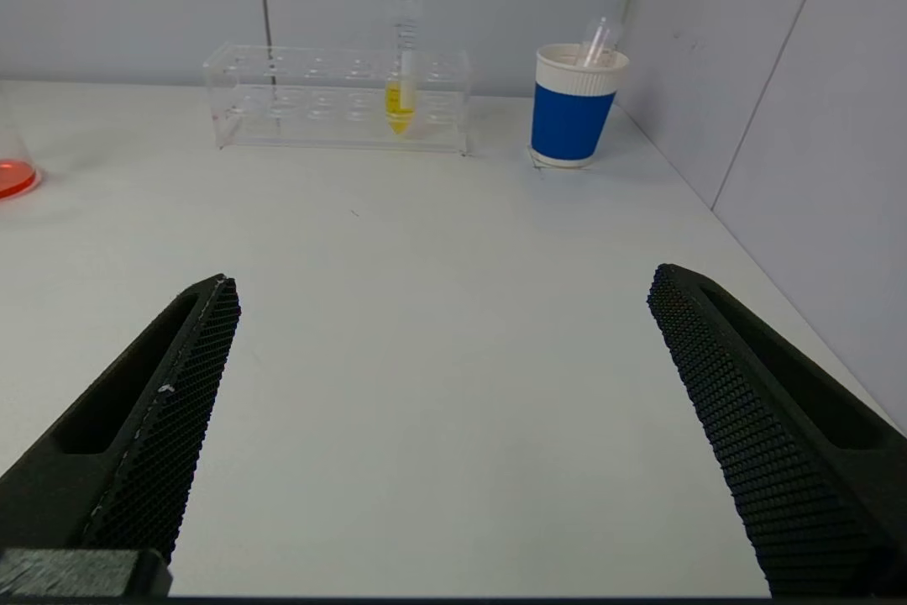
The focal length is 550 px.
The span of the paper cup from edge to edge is 6.4 cm.
